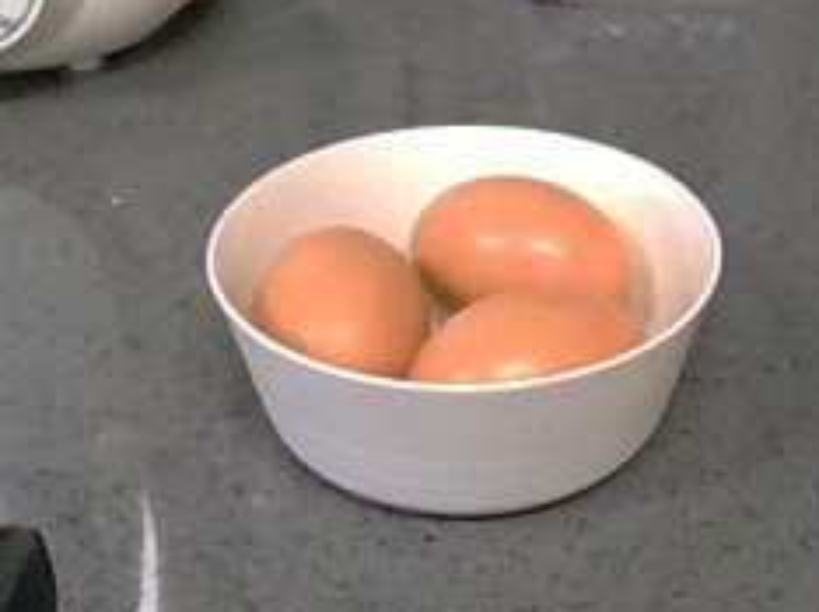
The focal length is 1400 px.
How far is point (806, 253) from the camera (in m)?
0.419
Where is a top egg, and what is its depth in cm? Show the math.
Pixel: (495, 236)
Edges: (411, 242), (624, 238)
Span in pixels = sqrt((624 - 411)**2 + (242 - 238)**2) = 213 px
Real span ~ 5.5 cm
Depth = focal length * real span / span in pixels = 1400 * 5.5 / 213 = 36.2 cm
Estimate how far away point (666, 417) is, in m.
0.347
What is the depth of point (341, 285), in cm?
32.2
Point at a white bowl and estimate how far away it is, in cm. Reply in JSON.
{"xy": [456, 449], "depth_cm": 29.3}
